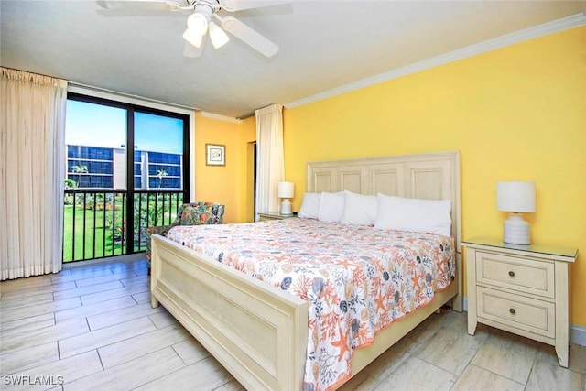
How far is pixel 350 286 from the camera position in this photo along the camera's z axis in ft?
4.49

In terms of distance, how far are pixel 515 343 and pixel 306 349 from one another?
1899mm

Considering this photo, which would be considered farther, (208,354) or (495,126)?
(495,126)

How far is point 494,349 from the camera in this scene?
1.97 m

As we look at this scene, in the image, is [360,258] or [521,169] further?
[521,169]

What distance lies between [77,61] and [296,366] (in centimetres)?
372

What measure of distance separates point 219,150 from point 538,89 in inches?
183

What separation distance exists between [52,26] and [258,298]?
2.90 meters

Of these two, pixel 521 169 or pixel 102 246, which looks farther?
pixel 102 246

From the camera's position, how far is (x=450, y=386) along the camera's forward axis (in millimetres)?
1571

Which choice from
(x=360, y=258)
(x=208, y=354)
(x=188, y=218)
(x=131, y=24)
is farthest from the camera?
(x=188, y=218)

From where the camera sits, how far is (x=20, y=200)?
331 centimetres

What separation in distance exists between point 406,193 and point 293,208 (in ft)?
6.39

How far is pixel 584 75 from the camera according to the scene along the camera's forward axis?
2.08 m

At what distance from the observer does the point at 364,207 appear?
120 inches

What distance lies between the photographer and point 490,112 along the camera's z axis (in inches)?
99.0

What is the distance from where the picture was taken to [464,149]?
8.78 feet

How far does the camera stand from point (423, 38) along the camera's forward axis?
8.14 feet

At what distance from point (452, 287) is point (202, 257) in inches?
88.4

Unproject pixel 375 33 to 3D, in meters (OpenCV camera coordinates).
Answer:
(0.73, -1.43, 2.40)

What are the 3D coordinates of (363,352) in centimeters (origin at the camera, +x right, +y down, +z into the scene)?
(38, 84, 147)

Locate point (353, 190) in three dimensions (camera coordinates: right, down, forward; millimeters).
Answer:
(787, -71, 3523)

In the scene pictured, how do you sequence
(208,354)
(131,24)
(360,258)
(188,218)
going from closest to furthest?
(360,258), (208,354), (131,24), (188,218)
